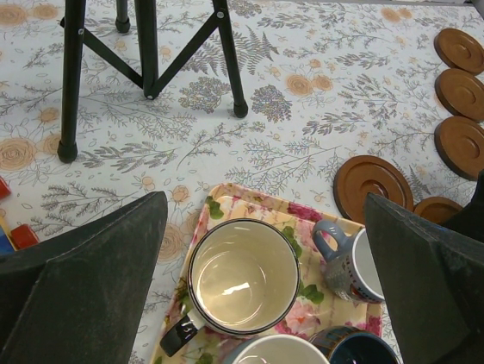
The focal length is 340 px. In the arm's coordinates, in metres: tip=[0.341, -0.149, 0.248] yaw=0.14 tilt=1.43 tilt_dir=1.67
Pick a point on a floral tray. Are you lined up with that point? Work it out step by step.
Floral tray: pixel (319, 310)
Spot straight below the gripper: (206, 288)
Offset right in the image ≈ 0.119 m
Offset up in the image ≈ -0.014 m
Image right, in the arm's axes = (cos(yaw), sin(yaw)) = (cos(0.14), sin(0.14)) = (0.990, 0.140)
Image up, in the arm's axes = (-sin(yaw), cos(yaw)) = (-0.140, 0.990)
Move = offset right * image right + offset up * image up = 0.119 * (0.990, 0.140) + (-0.014) * (-0.140, 0.990) = (0.120, 0.003) m
Goal = tip + move = (0.341, -0.149) + (0.120, 0.003) = (0.461, -0.146) m
Distance to move = sqrt(0.120^2 + 0.003^2) = 0.120 m
Lined up (within 0.02 m)? 0.120 >= 0.02, so no
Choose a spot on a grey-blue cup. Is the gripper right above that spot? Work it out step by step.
Grey-blue cup: pixel (350, 277)
Spot straight below the gripper: (206, 288)
Offset right in the image ≈ 0.119 m
Offset up in the image ≈ 0.004 m
Image right, in the arm's axes = (cos(yaw), sin(yaw)) = (cos(0.14), sin(0.14)) = (0.990, 0.140)
Image up, in the arm's axes = (-sin(yaw), cos(yaw)) = (-0.140, 0.990)
Move = offset right * image right + offset up * image up = 0.119 * (0.990, 0.140) + 0.004 * (-0.140, 0.990) = (0.117, 0.021) m
Goal = tip + move = (0.341, -0.149) + (0.117, 0.021) = (0.458, -0.128) m
Distance to move = sqrt(0.117^2 + 0.021^2) = 0.119 m
Lined up (within 0.02 m)? 0.119 >= 0.02, so no
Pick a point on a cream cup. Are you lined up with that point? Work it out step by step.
Cream cup: pixel (244, 275)
Spot straight below the gripper: (206, 288)
Offset right in the image ≈ 0.036 m
Offset up in the image ≈ 0.015 m
Image right, in the arm's axes = (cos(yaw), sin(yaw)) = (cos(0.14), sin(0.14)) = (0.990, 0.140)
Image up, in the arm's axes = (-sin(yaw), cos(yaw)) = (-0.140, 0.990)
Move = offset right * image right + offset up * image up = 0.036 * (0.990, 0.140) + 0.015 * (-0.140, 0.990) = (0.034, 0.020) m
Goal = tip + move = (0.341, -0.149) + (0.034, 0.020) = (0.375, -0.129) m
Distance to move = sqrt(0.034^2 + 0.020^2) = 0.039 m
Lined up (within 0.02 m)? 0.039 >= 0.02, so no
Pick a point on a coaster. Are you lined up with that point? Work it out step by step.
Coaster: pixel (364, 174)
Spot straight below the gripper: (206, 288)
Offset right in the image ≈ 0.190 m
Offset up in the image ≈ 0.152 m
Image right, in the arm's axes = (cos(yaw), sin(yaw)) = (cos(0.14), sin(0.14)) = (0.990, 0.140)
Image up, in the arm's axes = (-sin(yaw), cos(yaw)) = (-0.140, 0.990)
Move = offset right * image right + offset up * image up = 0.190 * (0.990, 0.140) + 0.152 * (-0.140, 0.990) = (0.167, 0.177) m
Goal = tip + move = (0.341, -0.149) + (0.167, 0.177) = (0.508, 0.028) m
Distance to move = sqrt(0.167^2 + 0.177^2) = 0.243 m
Lined up (within 0.02 m)? 0.243 >= 0.02, so no
